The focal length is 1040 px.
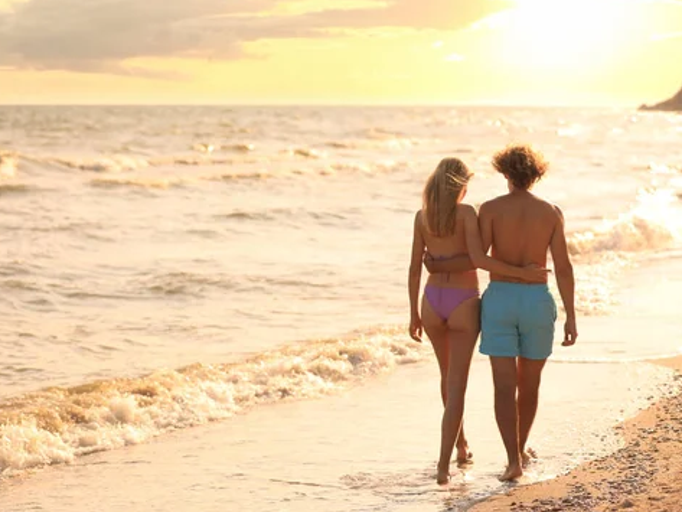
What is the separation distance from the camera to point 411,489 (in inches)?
229

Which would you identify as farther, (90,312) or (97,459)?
(90,312)

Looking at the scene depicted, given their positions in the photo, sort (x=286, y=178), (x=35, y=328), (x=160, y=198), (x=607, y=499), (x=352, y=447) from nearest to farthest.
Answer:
1. (x=607, y=499)
2. (x=352, y=447)
3. (x=35, y=328)
4. (x=160, y=198)
5. (x=286, y=178)

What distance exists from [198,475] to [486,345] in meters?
1.92

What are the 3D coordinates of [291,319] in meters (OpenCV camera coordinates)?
(-0.54, 0.70, 11.47)

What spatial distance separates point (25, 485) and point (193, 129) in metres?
73.3

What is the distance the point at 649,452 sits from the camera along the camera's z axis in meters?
5.97

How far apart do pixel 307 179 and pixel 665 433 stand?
90.6 feet

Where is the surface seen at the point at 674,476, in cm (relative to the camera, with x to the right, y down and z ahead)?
(171, 114, 535)

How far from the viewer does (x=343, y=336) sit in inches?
411

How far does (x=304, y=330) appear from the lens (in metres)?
10.9

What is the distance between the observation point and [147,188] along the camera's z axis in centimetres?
2799

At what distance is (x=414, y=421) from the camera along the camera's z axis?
7378mm

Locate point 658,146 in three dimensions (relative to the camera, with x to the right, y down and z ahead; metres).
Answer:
(17.99, -6.22, 59.07)

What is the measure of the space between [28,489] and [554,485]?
10.1ft

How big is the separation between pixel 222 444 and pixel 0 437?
1.48m

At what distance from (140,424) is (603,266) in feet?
32.3

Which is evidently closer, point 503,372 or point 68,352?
point 503,372

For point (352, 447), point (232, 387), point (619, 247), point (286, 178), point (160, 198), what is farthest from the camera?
point (286, 178)

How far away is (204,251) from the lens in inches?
672

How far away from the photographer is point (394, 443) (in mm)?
6820

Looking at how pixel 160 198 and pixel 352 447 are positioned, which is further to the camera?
pixel 160 198

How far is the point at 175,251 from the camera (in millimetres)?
16862
